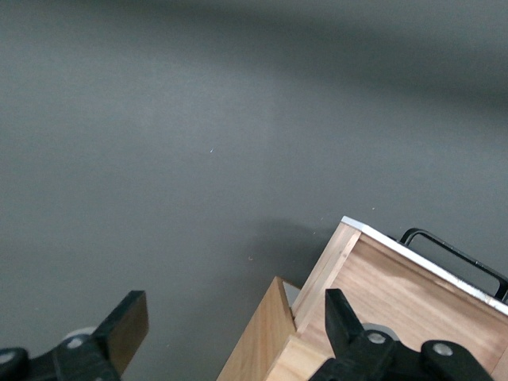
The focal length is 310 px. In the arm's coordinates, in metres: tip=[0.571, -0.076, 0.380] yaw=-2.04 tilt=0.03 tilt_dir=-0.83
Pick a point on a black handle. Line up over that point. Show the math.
Black handle: at (477, 265)
Spot straight below the gripper: (249, 215)
Error right in the image ≈ 0.303 m
Error up in the image ≈ -0.054 m
Image right, in the arm's axes = (cos(yaw), sin(yaw)) = (cos(-2.04), sin(-2.04)) = (-0.452, -0.892)
Image up, in the arm's axes = (-sin(yaw), cos(yaw)) = (0.892, -0.452)
Move = error right × image right + error up × image up = 0.303 × (-0.452, -0.892) + (-0.054) × (0.892, -0.452) = (-0.185, -0.246) m
Target = tip + move = (0.571, -0.076) + (-0.185, -0.246) = (0.386, -0.322) m
Length of the move = √((-0.185)² + (-0.246)²) = 0.308 m
Lined up already (within 0.02 m)? 0.308 ≥ 0.02, so no
